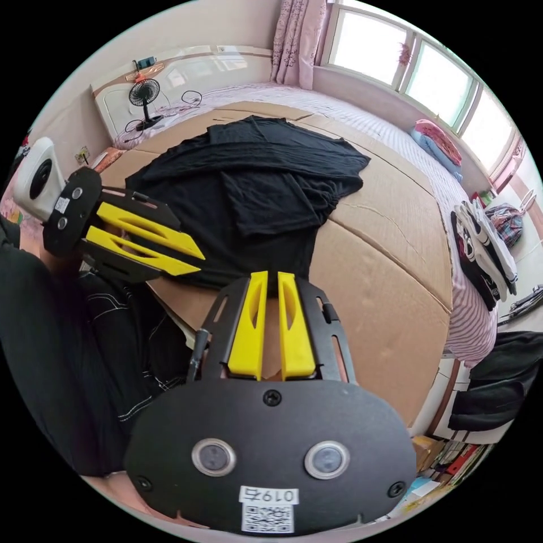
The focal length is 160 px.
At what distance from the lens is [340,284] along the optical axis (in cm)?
25.5

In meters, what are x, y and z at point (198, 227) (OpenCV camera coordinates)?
(-0.143, -0.088, 0.275)

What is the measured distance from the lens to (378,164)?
0.466 meters

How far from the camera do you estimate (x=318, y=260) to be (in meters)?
0.269

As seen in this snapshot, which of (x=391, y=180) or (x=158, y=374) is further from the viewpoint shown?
(x=391, y=180)

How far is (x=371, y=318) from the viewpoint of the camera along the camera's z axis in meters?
0.236

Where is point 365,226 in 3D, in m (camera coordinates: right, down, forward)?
(0.204, -0.106, 0.311)

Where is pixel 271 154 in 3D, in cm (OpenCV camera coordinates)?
(-0.4, -33.0, 36.5)

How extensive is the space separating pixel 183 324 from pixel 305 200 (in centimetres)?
31.0

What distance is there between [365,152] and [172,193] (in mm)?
744

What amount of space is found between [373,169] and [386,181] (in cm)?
6.7

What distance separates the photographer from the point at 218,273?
9.57 inches

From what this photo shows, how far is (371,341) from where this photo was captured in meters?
0.221

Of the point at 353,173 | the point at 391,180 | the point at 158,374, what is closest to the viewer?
the point at 158,374

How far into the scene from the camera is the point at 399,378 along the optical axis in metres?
0.196

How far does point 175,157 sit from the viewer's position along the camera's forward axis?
35.1 centimetres

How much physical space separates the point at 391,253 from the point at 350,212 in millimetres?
129

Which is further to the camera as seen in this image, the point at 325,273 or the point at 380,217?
the point at 380,217

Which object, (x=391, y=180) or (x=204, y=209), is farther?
(x=391, y=180)

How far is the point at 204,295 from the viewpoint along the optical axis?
0.238 m

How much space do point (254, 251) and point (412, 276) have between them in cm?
34.6

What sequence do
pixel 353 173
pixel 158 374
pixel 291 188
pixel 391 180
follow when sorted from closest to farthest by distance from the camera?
1. pixel 158 374
2. pixel 291 188
3. pixel 353 173
4. pixel 391 180

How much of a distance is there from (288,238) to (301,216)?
0.168ft
